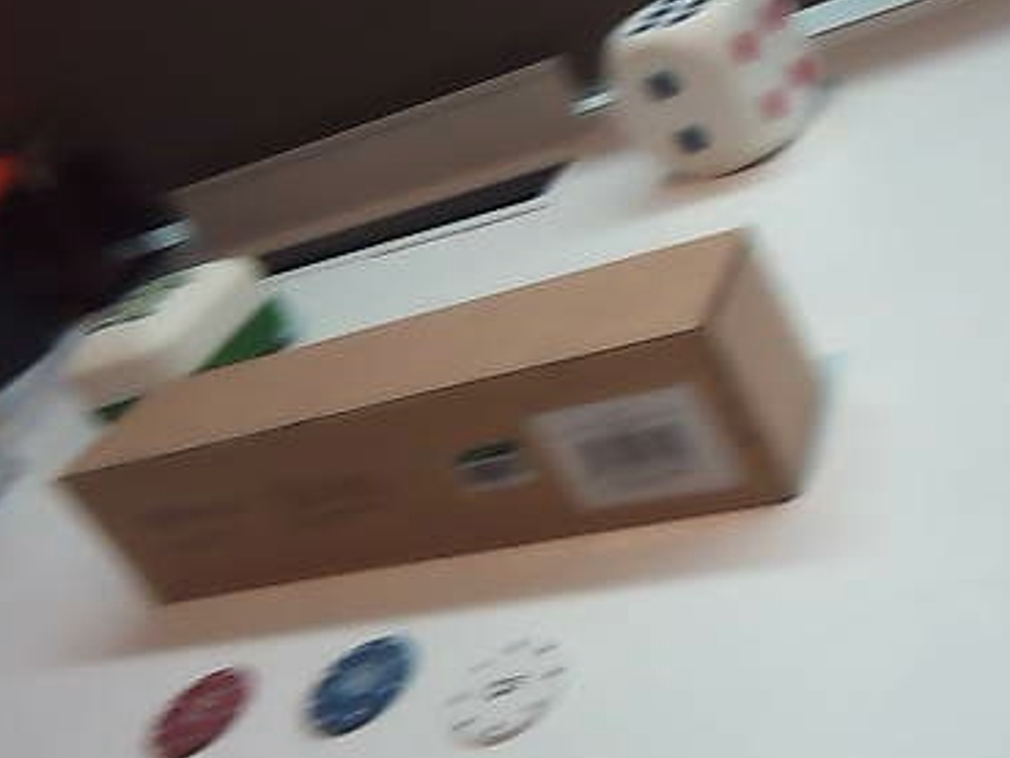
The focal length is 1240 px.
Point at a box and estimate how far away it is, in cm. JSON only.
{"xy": [638, 391], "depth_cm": 38.1}
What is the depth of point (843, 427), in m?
0.408
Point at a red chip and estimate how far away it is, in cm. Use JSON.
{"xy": [207, 707], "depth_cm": 43.1}
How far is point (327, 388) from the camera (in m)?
0.445
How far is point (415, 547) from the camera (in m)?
0.450
